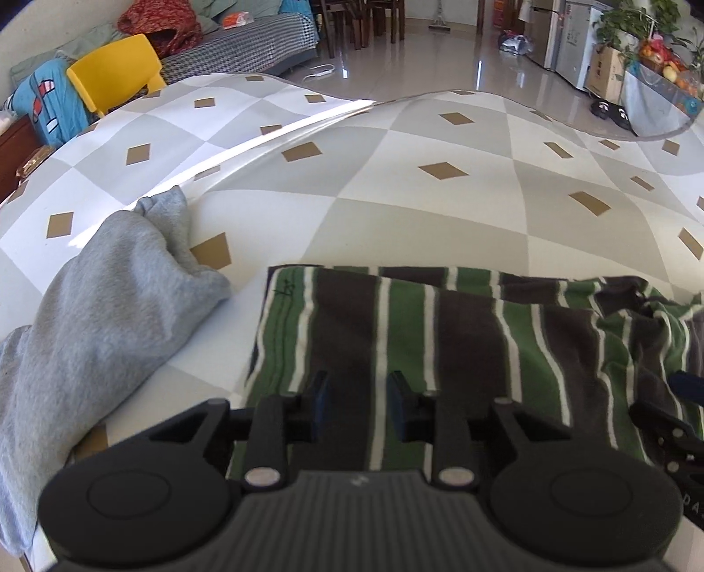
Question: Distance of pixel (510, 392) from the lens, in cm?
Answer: 16.5 cm.

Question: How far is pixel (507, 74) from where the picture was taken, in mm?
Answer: 1786 mm.

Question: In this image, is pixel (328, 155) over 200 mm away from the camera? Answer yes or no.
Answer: Yes.

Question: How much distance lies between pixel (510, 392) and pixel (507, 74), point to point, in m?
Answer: 2.576 m.

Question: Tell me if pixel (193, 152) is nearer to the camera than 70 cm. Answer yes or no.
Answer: Yes.

